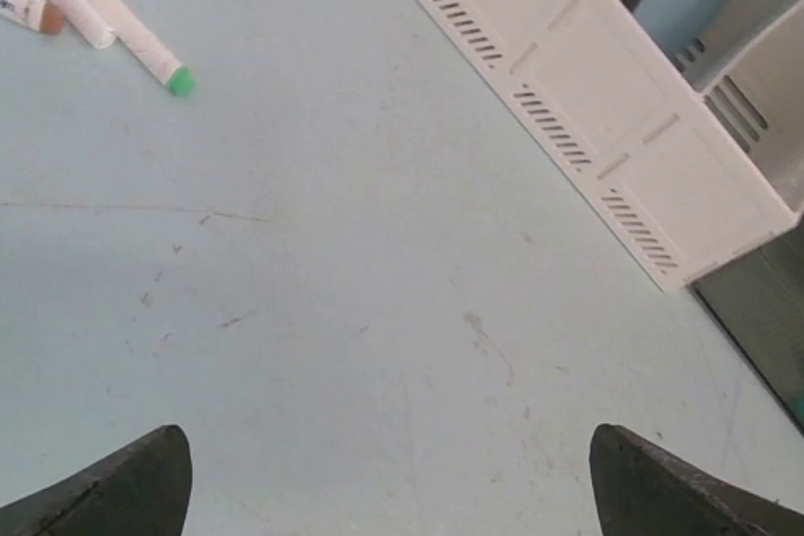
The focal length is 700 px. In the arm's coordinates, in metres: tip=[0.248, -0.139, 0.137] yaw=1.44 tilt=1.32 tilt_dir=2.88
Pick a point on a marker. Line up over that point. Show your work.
Marker: at (17, 12)
Spot straight below the gripper: (221, 534)
Error right in the image ~ -0.106 m
Error up in the image ~ 0.204 m
Image right, in the arm's axes = (cos(yaw), sin(yaw)) = (cos(1.44), sin(1.44)) = (0.130, 0.991)
Image up, in the arm's axes = (-sin(yaw), cos(yaw)) = (-0.991, 0.130)
Move = error right * image right + error up * image up = -0.106 * (0.130, 0.991) + 0.204 * (-0.991, 0.130) = (-0.216, -0.079) m
New position = tip + move = (0.248, -0.139) + (-0.216, -0.079) = (0.032, -0.218) m
Distance to move = sqrt((-0.216)**2 + (-0.079)**2) = 0.230 m
Lined up before the move (within 0.02 m)? 0.230 >= 0.02, so no
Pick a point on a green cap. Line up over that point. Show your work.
Green cap: at (180, 82)
Spot straight below the gripper: (221, 534)
Error right in the image ~ -0.039 m
Error up in the image ~ 0.195 m
Image right, in the arm's axes = (cos(yaw), sin(yaw)) = (cos(1.44), sin(1.44)) = (0.130, 0.991)
Image up, in the arm's axes = (-sin(yaw), cos(yaw)) = (-0.991, 0.130)
Move = error right * image right + error up * image up = -0.039 * (0.130, 0.991) + 0.195 * (-0.991, 0.130) = (-0.198, -0.013) m
New position = tip + move = (0.248, -0.139) + (-0.198, -0.013) = (0.050, -0.152) m
Distance to move = sqrt((-0.198)**2 + (-0.013)**2) = 0.198 m
Lined up before the move (within 0.02 m)? 0.198 >= 0.02, so no
